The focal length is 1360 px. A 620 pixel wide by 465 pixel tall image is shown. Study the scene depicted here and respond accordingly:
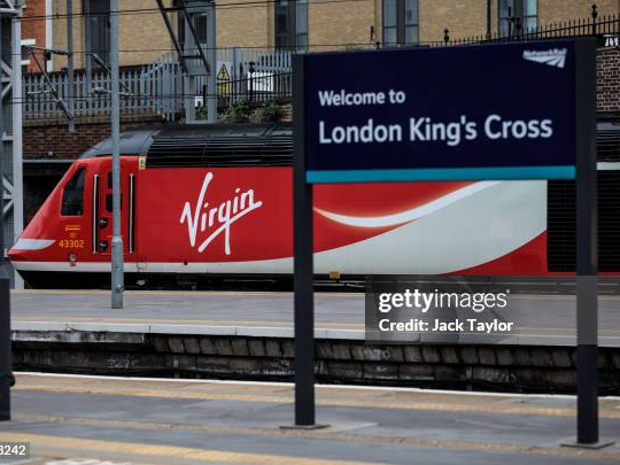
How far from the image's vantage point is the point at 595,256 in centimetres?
997

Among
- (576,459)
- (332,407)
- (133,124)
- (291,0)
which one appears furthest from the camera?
(291,0)

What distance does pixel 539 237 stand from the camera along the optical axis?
25.4 meters

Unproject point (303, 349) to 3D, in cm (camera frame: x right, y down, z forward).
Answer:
(-5, 96, 1114)

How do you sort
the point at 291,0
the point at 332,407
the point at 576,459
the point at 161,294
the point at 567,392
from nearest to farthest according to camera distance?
1. the point at 576,459
2. the point at 332,407
3. the point at 567,392
4. the point at 161,294
5. the point at 291,0

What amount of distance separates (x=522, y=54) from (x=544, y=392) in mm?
6568

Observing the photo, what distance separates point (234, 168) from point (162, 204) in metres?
1.80

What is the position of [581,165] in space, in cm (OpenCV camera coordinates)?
(200, -49, 1007)

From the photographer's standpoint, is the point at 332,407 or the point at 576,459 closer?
the point at 576,459

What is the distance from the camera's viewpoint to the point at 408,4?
42.6 meters

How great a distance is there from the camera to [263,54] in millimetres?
40365

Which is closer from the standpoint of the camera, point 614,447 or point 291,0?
point 614,447

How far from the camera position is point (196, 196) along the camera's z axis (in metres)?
28.2

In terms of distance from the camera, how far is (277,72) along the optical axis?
1470 inches

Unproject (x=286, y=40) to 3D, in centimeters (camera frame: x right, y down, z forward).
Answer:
(-77, -630, 4477)

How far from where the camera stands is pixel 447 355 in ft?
54.7

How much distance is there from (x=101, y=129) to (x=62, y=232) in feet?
29.9

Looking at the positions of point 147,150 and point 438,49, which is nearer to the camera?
point 438,49

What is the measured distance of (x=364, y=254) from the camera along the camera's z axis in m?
26.8

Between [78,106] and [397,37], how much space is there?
409 inches

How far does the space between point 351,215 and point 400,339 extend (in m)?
9.99

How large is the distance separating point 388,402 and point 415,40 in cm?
3018

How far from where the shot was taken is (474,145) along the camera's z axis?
34.7ft
